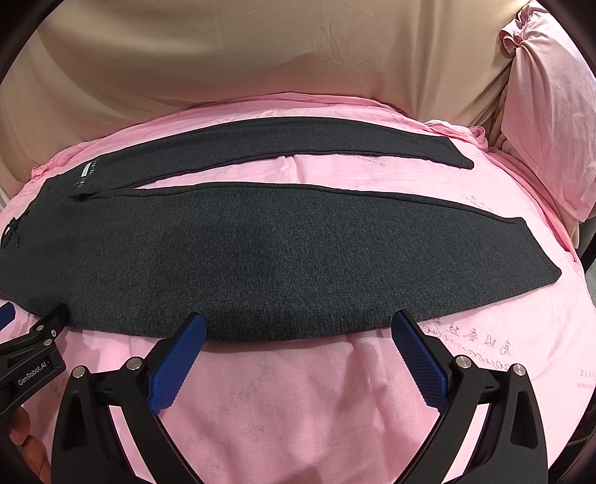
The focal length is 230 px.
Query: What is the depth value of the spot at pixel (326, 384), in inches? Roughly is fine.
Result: The photo places the spot at pixel (326, 384) at a depth of 5 inches.
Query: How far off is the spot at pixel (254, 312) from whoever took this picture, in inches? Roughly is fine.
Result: The range from the camera to the spot at pixel (254, 312) is 6 inches.
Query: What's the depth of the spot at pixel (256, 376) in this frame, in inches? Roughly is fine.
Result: The photo places the spot at pixel (256, 376) at a depth of 5 inches.
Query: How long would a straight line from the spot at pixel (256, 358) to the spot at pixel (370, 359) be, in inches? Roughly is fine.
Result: A string stretched from the spot at pixel (256, 358) to the spot at pixel (370, 359) would measure 3 inches.
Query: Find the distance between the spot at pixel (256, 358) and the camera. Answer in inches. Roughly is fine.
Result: In this image, the depth of the spot at pixel (256, 358) is roughly 6 inches.
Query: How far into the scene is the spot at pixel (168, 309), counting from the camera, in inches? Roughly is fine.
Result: The spot at pixel (168, 309) appears at a camera distance of 6 inches.
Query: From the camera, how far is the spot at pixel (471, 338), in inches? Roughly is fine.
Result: Measured from the camera, the spot at pixel (471, 338) is 6 inches away.
